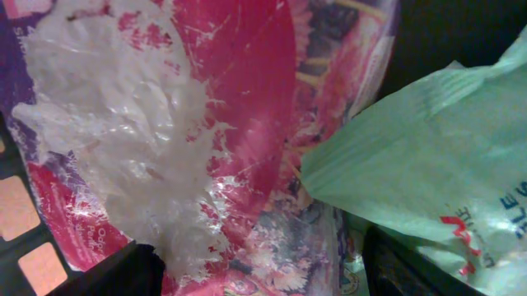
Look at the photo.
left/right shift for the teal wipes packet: 0.041 meters to the right
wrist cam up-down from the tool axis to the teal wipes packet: 0.037 meters up
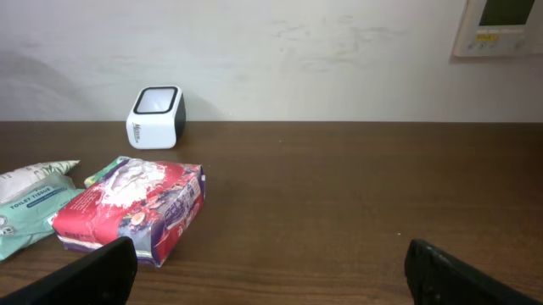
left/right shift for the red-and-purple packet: 0.138 meters to the left
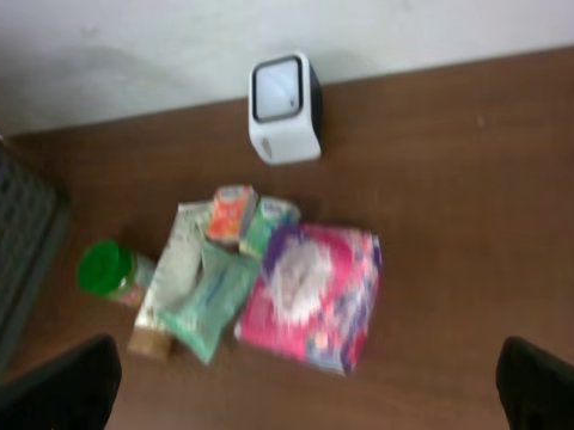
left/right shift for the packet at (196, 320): 0.125 meters to the left
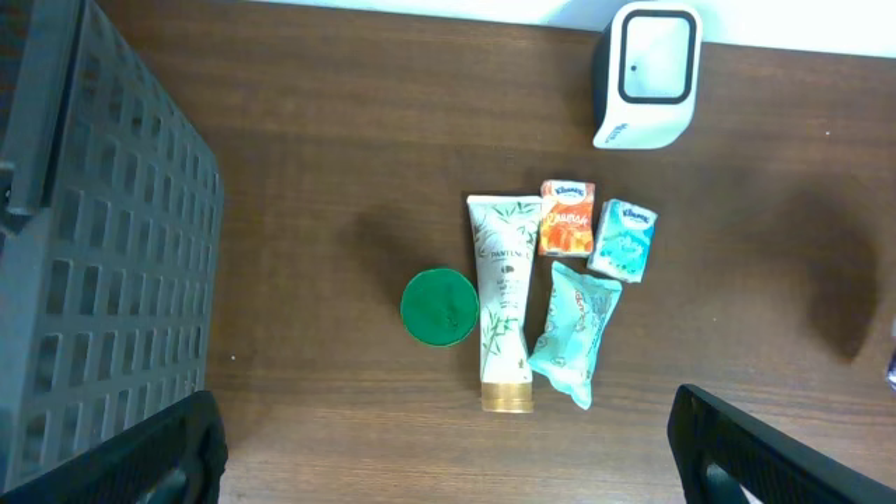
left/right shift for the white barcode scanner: 0.188 meters to the right
